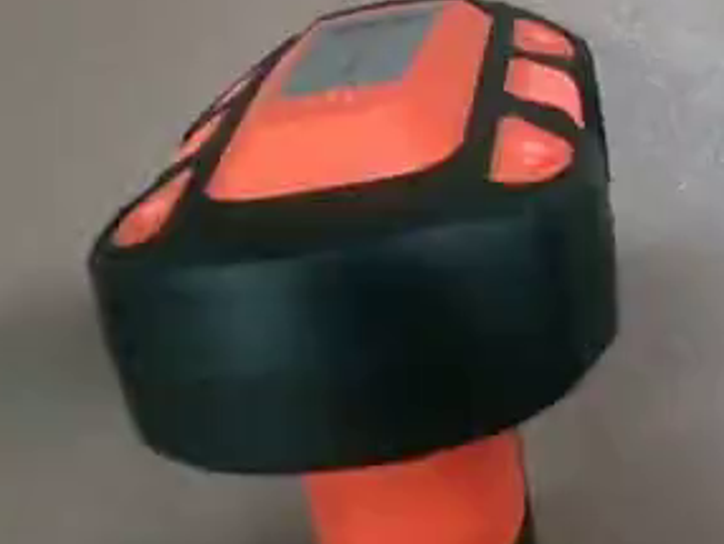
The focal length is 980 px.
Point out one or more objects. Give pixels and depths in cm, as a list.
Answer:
- barcode scanner [360,239]: 10.7 cm

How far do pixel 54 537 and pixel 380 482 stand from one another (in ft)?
0.42

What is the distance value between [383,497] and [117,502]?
4.59 inches

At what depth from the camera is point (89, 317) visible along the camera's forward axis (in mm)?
219

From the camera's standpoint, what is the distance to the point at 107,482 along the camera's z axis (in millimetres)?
222

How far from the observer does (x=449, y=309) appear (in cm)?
10.6

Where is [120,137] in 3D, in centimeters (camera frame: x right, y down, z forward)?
(-4.9, -2.7, 21.5)

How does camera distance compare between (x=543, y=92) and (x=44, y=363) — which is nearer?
(x=543, y=92)

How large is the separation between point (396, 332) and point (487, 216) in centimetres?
1.6

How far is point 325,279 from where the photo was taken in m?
0.11

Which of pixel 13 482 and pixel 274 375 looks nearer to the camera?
pixel 274 375

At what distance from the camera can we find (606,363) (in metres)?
0.20

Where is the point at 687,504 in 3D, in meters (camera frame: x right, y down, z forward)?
(0.067, 0.049, 0.194)

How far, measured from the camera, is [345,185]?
0.12 metres

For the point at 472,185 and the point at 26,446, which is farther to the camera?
the point at 26,446

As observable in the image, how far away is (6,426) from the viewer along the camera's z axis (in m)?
0.23

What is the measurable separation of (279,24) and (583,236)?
0.11 meters

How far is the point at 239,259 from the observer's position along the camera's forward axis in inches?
4.32
